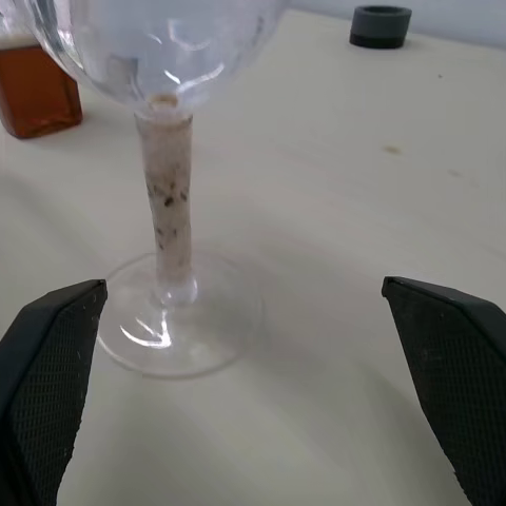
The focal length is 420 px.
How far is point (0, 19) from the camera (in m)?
0.25
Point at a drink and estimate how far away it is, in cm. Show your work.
Position in the image: (35, 95)
Endpoints: (16, 34), (48, 132)
Apparent size = √((48 − 16)² + (132 − 34)²) = 103 px
Actual size ≈ 7.0 cm
Distance from the camera = focal length × actual size / apparent size = 420 × 7.0 / 103 = 28.5 cm
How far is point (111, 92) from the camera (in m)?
0.10
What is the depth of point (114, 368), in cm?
14.6
